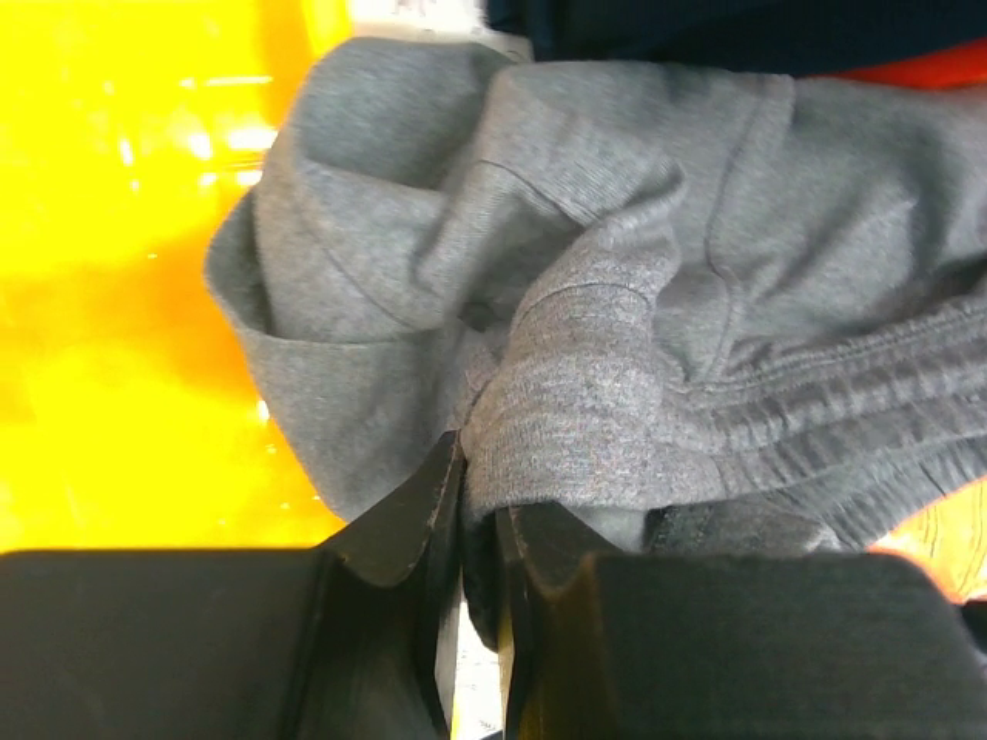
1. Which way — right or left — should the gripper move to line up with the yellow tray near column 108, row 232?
left
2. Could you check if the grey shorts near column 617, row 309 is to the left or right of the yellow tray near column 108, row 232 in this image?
right
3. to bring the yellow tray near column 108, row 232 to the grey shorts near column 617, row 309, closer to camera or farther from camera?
closer
